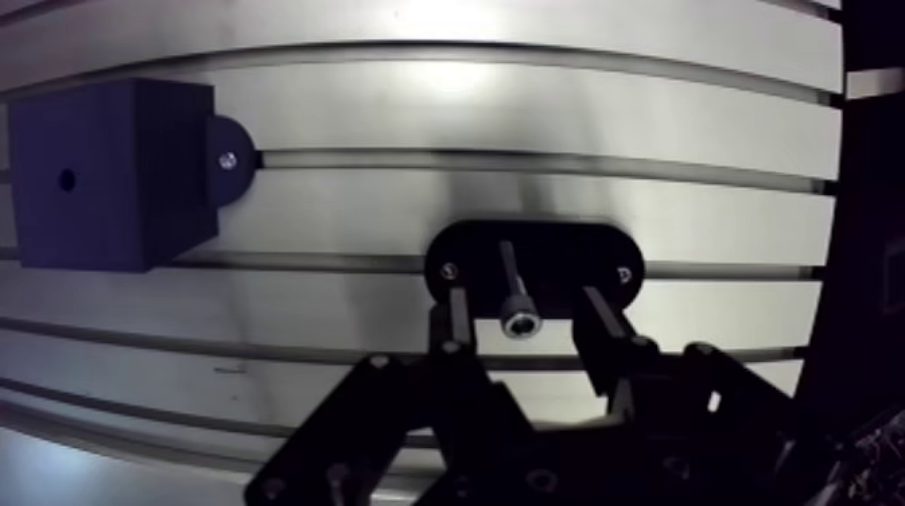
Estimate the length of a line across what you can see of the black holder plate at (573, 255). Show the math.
Real size ≈ 10.3 cm
Edges: (424, 267), (644, 271)
Apparent size = √((644 - 424)² + (271 - 267)²) = 220 px
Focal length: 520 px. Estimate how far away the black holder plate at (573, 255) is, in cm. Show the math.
Distance = focal length · real size / apparent size = 520 · 10.3 / 220 = 24.3 cm
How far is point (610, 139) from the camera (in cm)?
22.5
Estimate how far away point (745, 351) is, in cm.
25.6
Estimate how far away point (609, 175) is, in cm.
23.2
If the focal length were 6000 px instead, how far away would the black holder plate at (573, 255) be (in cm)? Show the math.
Distance = focal length · real size / apparent size = 6000 · 10.3 / 220 = 280.9 cm
